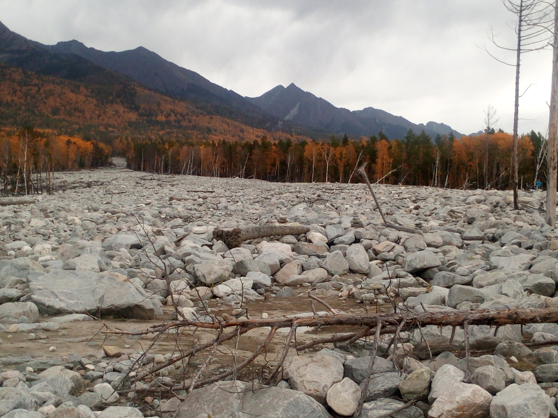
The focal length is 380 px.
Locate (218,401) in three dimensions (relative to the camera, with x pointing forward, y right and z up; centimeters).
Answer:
(227, -36, -115)

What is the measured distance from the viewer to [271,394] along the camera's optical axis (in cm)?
229

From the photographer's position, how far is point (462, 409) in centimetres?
201

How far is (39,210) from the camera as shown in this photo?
46.5 feet

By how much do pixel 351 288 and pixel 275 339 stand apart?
2346mm

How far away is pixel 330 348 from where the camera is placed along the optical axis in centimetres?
320

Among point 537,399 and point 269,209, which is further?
point 269,209

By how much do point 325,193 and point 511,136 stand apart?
37.3 metres

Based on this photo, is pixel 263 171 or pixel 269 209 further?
pixel 263 171

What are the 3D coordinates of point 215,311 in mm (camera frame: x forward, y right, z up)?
(4875, -810, -1310)

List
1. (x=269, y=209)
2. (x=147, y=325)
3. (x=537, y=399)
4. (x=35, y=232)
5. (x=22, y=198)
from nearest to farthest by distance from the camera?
(x=537, y=399)
(x=147, y=325)
(x=35, y=232)
(x=269, y=209)
(x=22, y=198)

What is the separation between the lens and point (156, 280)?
5.62m

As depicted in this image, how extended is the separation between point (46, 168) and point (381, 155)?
35.8m

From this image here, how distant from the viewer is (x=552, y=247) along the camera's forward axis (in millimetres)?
6512

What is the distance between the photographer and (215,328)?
2.61 m

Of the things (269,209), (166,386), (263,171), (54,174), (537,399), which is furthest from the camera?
(263,171)

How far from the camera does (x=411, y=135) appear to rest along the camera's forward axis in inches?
2132

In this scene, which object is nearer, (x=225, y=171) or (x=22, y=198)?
(x=22, y=198)

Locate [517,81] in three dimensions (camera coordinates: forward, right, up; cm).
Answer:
(1245, 780, 419)

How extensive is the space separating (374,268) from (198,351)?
4724mm

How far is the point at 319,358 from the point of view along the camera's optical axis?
2.61 meters

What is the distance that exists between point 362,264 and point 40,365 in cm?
513

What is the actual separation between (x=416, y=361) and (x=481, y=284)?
282cm
